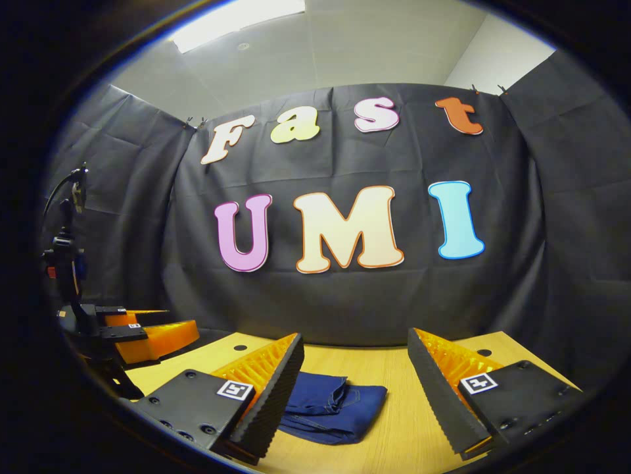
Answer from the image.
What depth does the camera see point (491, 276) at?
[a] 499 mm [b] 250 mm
[a]
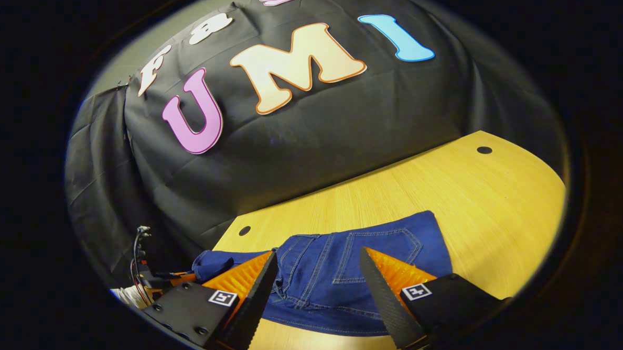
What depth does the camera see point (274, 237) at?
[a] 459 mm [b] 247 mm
[a]
